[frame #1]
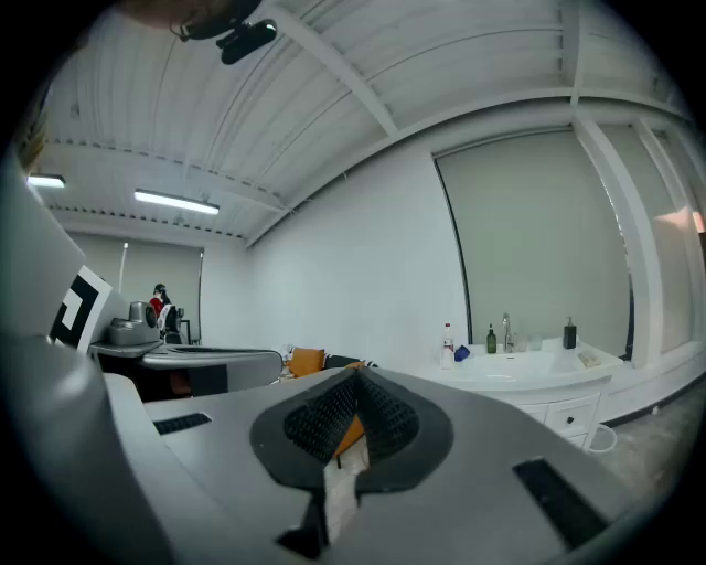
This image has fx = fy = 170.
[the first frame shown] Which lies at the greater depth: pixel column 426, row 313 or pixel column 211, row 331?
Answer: pixel column 211, row 331
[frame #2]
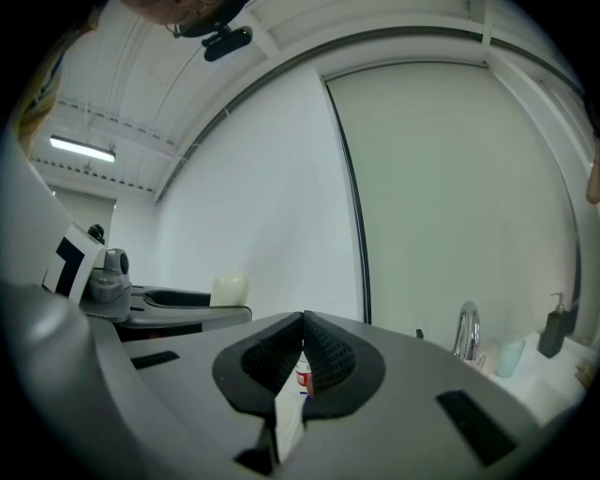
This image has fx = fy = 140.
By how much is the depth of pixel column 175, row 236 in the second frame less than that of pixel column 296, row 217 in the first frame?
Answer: 128 centimetres
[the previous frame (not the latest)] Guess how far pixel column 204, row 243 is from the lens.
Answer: 300 centimetres
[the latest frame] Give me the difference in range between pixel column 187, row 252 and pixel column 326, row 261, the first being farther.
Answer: 61 centimetres
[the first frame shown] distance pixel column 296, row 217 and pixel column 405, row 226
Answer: 197 centimetres
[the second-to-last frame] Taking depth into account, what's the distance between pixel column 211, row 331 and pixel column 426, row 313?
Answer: 400 centimetres
